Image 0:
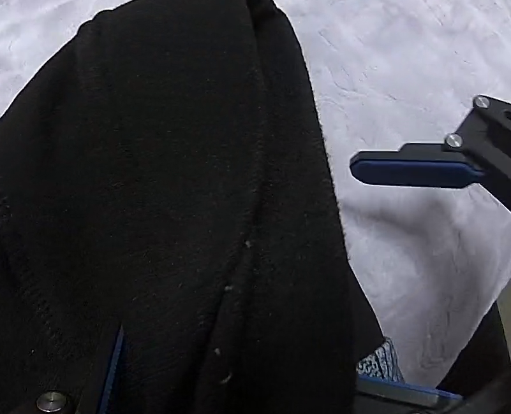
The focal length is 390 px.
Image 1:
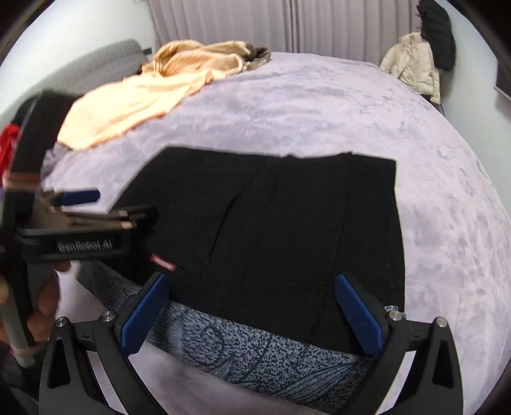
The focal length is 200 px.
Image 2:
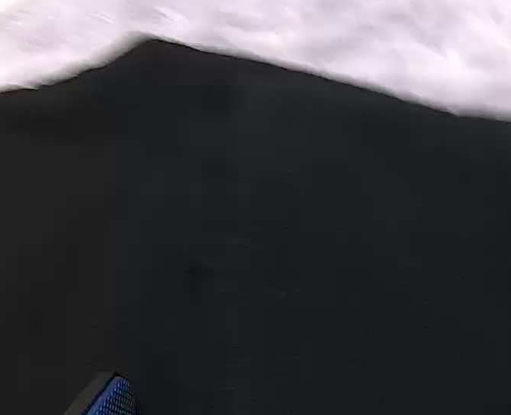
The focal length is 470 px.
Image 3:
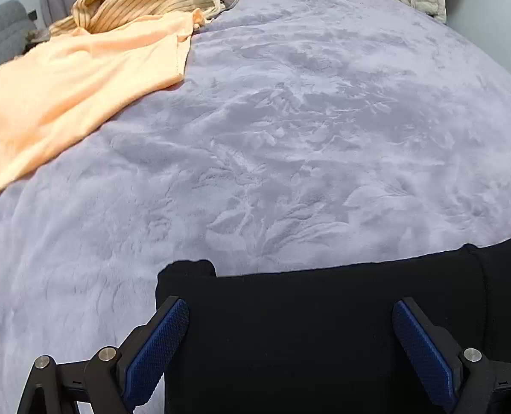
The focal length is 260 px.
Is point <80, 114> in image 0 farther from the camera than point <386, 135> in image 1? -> No.
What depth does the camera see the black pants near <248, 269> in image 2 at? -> 12.8 cm.
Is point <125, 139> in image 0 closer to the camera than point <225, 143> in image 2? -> Yes.
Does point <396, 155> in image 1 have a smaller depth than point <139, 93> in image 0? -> No.
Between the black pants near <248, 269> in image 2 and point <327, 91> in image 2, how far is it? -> 7.4 cm.
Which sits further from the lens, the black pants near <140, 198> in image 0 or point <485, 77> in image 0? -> Point <485, 77> in image 0.
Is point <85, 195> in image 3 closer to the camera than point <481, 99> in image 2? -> No.
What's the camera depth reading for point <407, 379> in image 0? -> 19.3 cm.
